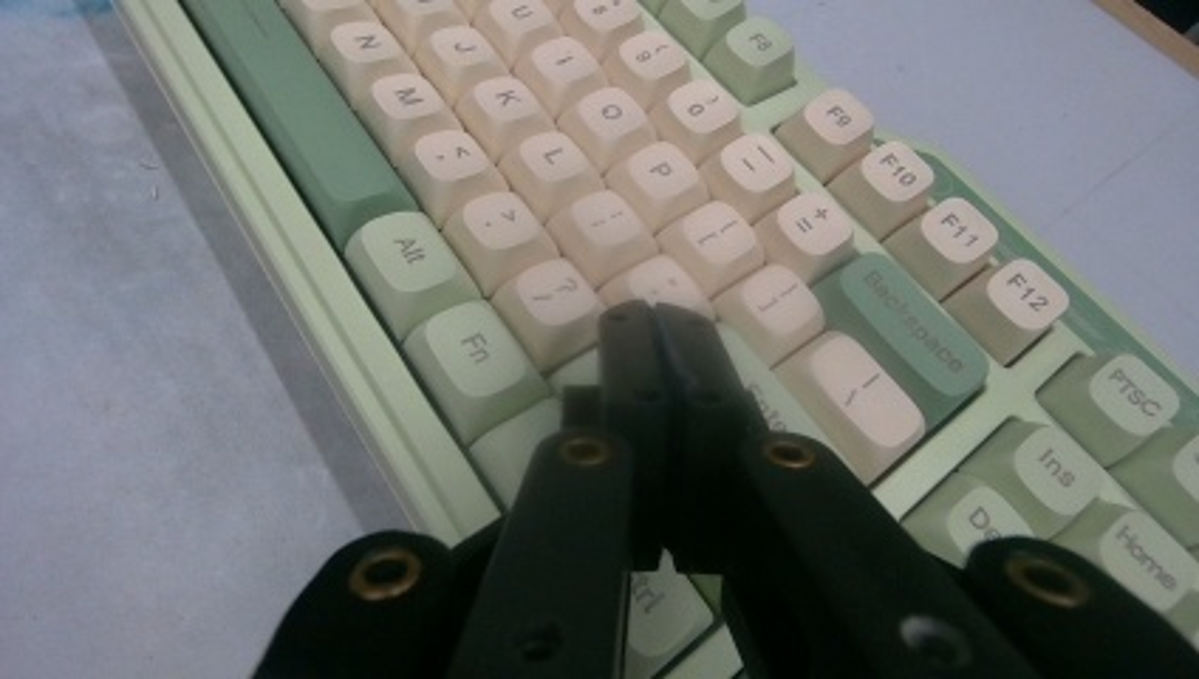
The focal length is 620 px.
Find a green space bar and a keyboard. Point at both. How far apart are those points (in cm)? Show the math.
Green space bar: at (332, 157), depth: about 12.0 cm
Keyboard: at (501, 165), depth: about 13.1 cm
Gap across the image: about 3.2 cm
Depth gap = 13.1 - 12.0 = 1.1 cm
Total distance = sqrt(gap across the image^2 + depth gap^2) = sqrt(3.2^2 + 1.1^2) = 3.4 cm
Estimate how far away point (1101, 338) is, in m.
0.136
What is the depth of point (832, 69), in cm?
22.2
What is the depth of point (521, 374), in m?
0.106
